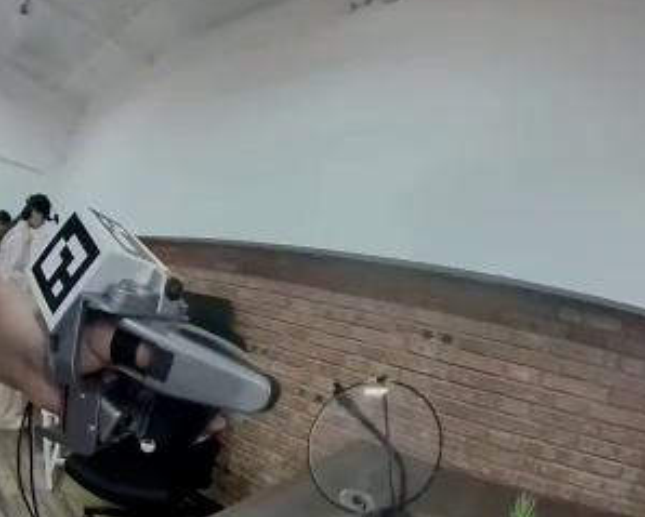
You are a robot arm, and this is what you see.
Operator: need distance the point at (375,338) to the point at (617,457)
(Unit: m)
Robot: About 0.938 m, straight-line.
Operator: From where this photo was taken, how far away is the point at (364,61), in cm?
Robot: Depth: 141.7 cm.
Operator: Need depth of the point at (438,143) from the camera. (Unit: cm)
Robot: Its depth is about 111.3 cm.
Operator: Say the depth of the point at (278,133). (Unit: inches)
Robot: Maybe 61.4 in.
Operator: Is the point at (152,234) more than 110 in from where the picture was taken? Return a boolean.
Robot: false
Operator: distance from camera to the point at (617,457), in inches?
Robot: Looks like 23.8 in.
